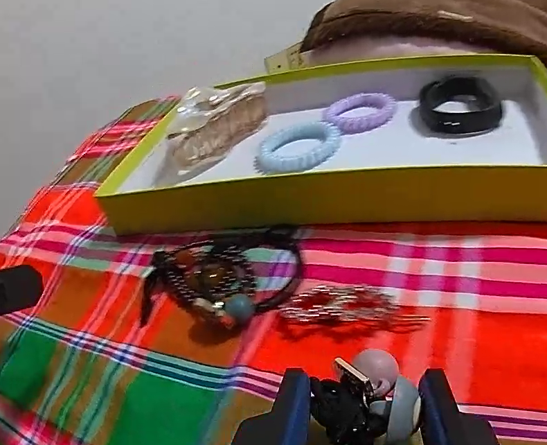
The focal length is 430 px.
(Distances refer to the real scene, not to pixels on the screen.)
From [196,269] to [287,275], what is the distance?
4.5 cm

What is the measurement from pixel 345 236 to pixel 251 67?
1093mm

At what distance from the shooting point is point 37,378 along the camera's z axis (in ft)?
0.653

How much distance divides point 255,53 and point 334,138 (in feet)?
3.364

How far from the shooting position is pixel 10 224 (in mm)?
848

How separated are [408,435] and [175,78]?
1.076 meters

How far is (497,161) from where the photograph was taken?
8.45 inches

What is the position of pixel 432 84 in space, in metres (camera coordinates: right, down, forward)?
(0.107, -0.101, 0.276)

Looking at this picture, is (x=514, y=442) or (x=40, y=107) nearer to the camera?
(x=514, y=442)

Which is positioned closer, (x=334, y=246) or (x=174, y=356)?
(x=174, y=356)

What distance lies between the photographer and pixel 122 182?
283 mm

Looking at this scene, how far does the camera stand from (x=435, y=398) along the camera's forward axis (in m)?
0.092

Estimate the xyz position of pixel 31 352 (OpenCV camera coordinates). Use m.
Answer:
(-0.148, 0.069, 0.216)

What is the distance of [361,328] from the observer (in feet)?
0.527

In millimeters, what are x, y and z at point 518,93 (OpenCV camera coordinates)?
(170, -99, 261)

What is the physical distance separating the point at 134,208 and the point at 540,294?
221 millimetres

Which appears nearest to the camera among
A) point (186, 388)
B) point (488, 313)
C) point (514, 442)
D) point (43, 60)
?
point (514, 442)

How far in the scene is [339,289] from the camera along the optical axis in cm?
17.4

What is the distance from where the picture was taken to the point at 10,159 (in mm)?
812

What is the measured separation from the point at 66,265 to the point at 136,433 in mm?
151

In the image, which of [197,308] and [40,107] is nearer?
[197,308]

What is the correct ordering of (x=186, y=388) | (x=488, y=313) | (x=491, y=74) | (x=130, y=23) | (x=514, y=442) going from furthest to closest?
(x=130, y=23)
(x=491, y=74)
(x=186, y=388)
(x=488, y=313)
(x=514, y=442)

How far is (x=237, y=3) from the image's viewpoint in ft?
3.553
